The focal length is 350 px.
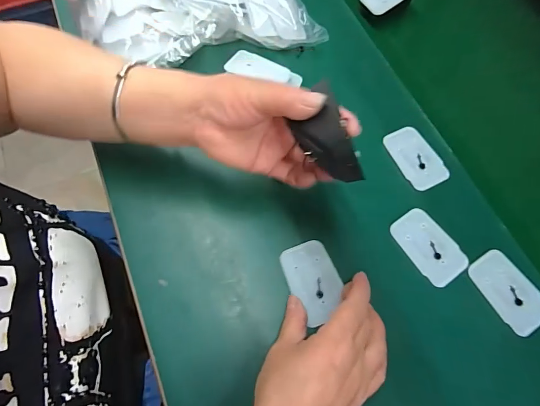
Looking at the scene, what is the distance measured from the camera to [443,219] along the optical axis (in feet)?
1.14

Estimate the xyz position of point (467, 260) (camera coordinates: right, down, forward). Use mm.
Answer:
(185, 53, 335)

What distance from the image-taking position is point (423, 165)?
1.202 ft

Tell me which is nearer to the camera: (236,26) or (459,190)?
(459,190)

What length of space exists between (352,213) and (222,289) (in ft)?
0.48

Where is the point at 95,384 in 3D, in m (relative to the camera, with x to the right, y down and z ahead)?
(-0.123, 0.128, 0.249)

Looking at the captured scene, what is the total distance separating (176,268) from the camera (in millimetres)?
320

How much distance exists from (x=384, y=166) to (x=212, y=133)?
0.20 metres

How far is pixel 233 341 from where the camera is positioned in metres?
0.30

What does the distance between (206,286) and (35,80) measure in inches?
8.67

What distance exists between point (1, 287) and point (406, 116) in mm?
388

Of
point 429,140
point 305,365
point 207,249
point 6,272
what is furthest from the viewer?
point 429,140

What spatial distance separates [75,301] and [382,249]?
0.870 ft

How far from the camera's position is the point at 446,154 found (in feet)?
1.22

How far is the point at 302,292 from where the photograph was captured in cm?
31.6

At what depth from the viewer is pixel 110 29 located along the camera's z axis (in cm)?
36.3

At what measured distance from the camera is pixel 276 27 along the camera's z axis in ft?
1.30

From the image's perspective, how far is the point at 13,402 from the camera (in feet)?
0.66

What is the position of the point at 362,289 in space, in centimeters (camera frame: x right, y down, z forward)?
(7.4, 6.9, 28.4)

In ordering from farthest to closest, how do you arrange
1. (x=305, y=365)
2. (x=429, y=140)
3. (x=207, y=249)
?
(x=429, y=140), (x=207, y=249), (x=305, y=365)

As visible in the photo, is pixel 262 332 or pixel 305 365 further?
pixel 262 332

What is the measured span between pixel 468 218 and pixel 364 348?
0.18 m

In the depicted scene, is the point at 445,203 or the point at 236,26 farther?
the point at 236,26
